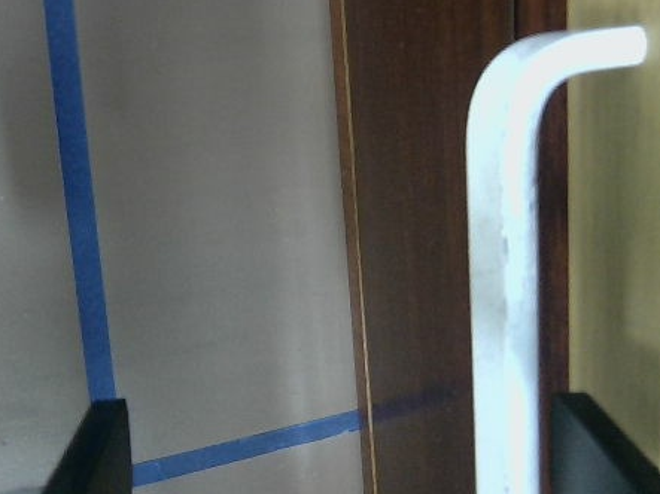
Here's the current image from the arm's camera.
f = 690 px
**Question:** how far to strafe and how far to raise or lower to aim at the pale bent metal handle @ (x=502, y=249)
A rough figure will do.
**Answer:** right by 1 inch; up by 2 inches

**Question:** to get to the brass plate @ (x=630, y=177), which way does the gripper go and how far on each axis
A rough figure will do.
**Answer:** right by 2 inches; up by 2 inches; back by 1 inch

